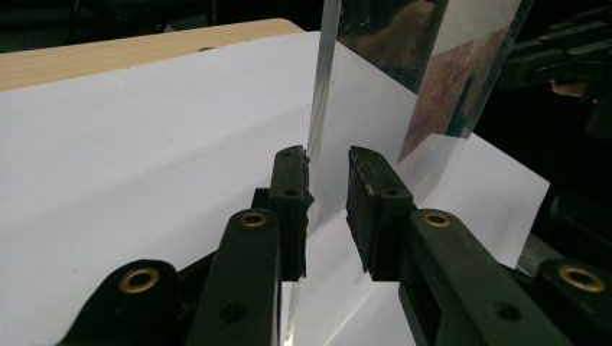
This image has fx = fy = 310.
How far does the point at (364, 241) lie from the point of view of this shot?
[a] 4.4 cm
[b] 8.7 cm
b
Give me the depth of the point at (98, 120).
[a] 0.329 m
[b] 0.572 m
a
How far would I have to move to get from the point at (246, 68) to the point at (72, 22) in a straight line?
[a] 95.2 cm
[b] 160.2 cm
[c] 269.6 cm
a
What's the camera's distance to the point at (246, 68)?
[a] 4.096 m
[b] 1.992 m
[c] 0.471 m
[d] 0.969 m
c
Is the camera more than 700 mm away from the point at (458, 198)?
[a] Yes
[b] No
b
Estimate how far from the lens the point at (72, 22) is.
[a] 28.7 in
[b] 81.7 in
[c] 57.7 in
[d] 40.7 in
d
